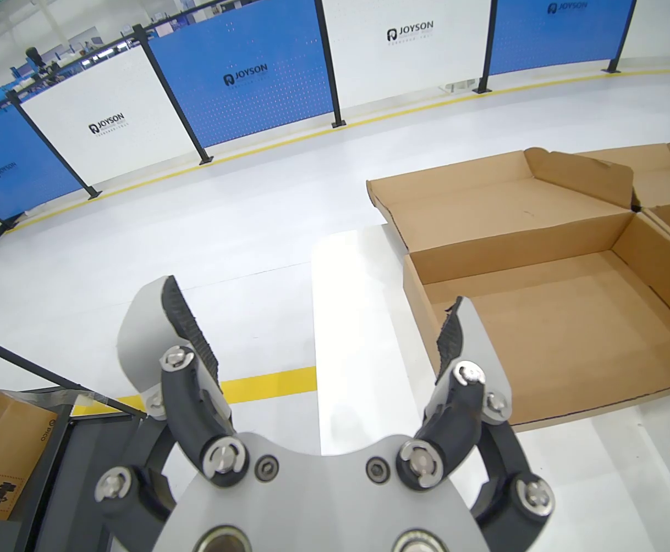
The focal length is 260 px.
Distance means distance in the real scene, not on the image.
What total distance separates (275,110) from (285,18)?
73.2 cm

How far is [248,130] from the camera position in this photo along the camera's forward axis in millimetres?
2748

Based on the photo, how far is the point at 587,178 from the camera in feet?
1.31

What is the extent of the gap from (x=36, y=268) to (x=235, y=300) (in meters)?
2.16

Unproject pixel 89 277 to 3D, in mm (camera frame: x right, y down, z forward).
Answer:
(-1796, 7, 1751)

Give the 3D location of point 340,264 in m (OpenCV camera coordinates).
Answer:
(0.009, -0.020, 0.460)

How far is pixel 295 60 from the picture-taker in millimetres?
2335

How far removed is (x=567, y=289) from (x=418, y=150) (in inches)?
80.61

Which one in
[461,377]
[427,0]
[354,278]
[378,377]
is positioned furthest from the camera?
[427,0]

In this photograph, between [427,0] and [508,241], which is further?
[427,0]

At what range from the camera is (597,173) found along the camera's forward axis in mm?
384

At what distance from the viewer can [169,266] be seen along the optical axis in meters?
1.68

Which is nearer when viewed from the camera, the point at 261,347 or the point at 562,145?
the point at 261,347

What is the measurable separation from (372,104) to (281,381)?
2802 mm

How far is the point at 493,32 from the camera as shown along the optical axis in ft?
7.60

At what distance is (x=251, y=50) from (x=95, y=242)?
2.17m

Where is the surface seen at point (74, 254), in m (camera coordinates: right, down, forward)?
(-2.215, -0.190, 2.018)

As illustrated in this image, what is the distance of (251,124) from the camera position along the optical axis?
8.876 feet

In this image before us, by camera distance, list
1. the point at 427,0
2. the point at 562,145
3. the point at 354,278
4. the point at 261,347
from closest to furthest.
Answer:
1. the point at 354,278
2. the point at 261,347
3. the point at 562,145
4. the point at 427,0

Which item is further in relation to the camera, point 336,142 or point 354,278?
point 336,142

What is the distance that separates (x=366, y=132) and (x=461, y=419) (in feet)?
9.26

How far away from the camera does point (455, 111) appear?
2475mm

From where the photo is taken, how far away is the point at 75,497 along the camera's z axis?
579mm
